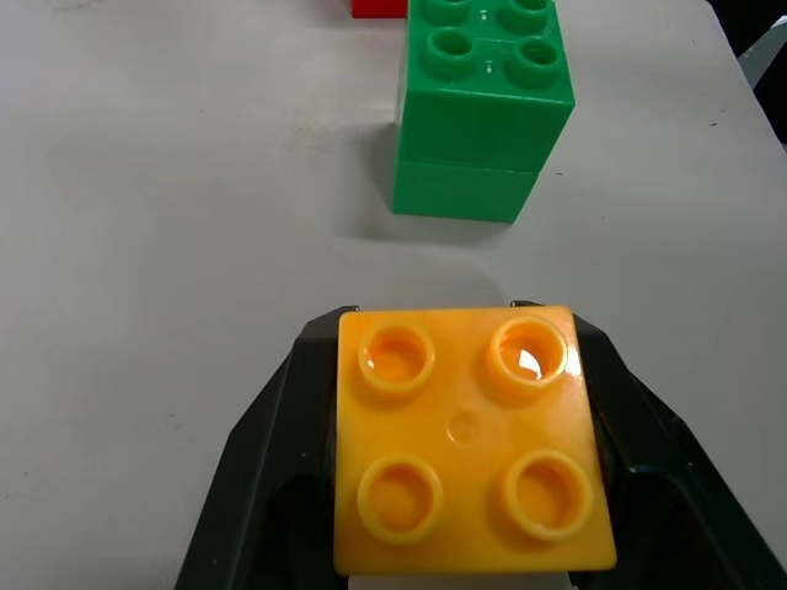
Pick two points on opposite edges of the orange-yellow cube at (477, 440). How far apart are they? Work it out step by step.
True size ≈ 3.4 cm
Opposite edges: (337, 443), (593, 438)
Size in pixels = sqrt((593 - 337)^2 + (443 - 438)^2) = 256 px
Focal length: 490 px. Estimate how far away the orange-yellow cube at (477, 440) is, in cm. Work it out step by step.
Distance from the camera = focal length * true size / size in pixels = 490 * 3.4 / 256 = 6.5 cm
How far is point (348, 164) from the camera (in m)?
0.122
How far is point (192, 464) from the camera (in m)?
0.086
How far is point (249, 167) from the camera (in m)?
0.119
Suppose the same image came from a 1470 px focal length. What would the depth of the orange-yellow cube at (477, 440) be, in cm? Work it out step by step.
Distance from the camera = focal length * true size / size in pixels = 1470 * 3.4 / 256 = 19.5 cm
